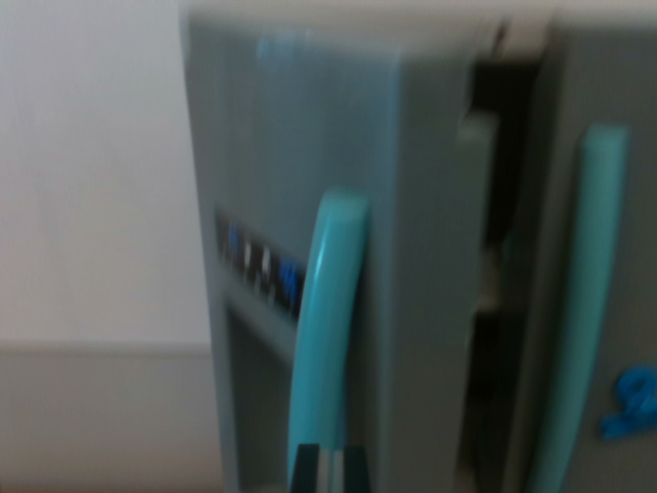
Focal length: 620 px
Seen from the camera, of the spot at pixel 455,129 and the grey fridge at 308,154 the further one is the grey fridge at 308,154.
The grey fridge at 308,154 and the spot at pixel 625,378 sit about 221 millimeters from each other.
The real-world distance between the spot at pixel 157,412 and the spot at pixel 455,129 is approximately 538 millimeters.
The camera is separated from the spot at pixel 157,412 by 653 millimeters.
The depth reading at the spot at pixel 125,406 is 648 millimeters.
